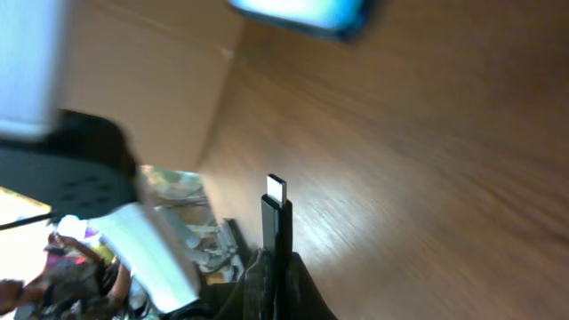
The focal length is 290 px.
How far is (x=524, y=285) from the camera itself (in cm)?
21.6

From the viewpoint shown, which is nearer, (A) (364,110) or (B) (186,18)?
(A) (364,110)

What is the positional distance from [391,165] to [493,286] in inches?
5.72

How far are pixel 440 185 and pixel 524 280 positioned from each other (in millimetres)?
96

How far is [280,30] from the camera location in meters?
0.62

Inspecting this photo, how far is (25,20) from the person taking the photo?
189 mm

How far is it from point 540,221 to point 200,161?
84.9 centimetres

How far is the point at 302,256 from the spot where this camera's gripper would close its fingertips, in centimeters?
35.8

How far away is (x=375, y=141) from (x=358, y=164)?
3.7 centimetres

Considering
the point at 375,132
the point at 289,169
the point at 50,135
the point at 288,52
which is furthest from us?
the point at 288,52

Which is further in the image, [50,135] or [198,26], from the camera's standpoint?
[198,26]

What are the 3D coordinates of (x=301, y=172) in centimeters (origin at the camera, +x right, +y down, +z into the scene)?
(3.2, 2.3, 47.0)

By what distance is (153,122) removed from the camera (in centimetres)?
83.8

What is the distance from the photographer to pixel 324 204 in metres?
0.41

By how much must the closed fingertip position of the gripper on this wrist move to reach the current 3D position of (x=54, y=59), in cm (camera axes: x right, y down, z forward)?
(-16.5, -10.8, 11.3)

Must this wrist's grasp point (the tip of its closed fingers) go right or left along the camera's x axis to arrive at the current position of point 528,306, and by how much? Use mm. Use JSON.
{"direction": "right", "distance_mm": 183}

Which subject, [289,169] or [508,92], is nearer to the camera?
[508,92]

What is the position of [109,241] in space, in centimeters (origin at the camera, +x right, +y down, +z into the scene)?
(-19.0, 9.1, 31.6)

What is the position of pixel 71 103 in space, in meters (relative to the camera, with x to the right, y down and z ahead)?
(-0.540, -0.142, 0.734)

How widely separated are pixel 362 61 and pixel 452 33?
0.395 feet

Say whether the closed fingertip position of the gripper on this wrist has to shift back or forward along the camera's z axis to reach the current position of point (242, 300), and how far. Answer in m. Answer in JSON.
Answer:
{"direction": "back", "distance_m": 0.034}

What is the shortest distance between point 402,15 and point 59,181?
1.321 feet

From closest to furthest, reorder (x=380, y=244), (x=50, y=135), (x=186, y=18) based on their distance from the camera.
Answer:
(x=50, y=135), (x=380, y=244), (x=186, y=18)

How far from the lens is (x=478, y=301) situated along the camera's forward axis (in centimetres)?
23.8

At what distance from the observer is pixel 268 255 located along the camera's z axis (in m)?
0.09

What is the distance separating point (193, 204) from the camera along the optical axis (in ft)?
7.66

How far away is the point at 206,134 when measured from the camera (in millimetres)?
917
